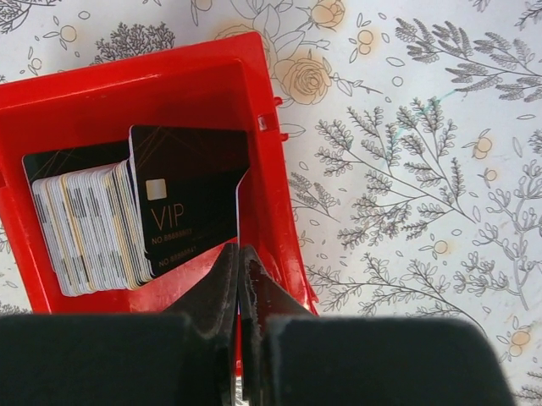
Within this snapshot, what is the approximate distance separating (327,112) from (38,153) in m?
0.156

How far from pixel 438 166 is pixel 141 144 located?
18.4 centimetres

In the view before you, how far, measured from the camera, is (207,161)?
0.555ft

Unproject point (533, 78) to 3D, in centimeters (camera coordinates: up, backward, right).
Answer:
(7.5, -23.3, 15.7)

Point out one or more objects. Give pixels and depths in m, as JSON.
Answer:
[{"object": "red bin", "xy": [107, 76], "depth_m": 0.138}, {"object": "black VIP card", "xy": [188, 194], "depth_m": 0.158}]

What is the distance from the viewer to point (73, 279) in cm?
14.6

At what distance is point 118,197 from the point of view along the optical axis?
13.8cm

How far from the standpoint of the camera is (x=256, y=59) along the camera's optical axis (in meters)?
0.144

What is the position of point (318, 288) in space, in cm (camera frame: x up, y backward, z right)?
(-5.6, -24.5, 3.1)

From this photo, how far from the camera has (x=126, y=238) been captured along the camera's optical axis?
139mm

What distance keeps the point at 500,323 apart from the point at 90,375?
301mm

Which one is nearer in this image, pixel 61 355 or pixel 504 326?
pixel 61 355

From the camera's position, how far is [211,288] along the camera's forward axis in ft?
0.310

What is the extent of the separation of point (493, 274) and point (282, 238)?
0.174 metres

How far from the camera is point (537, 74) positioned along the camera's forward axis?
23.3 cm

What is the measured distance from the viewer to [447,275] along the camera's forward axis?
25.3 centimetres

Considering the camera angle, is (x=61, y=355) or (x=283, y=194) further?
(x=283, y=194)

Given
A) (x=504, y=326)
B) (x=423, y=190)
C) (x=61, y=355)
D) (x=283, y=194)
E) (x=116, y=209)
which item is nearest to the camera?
(x=61, y=355)
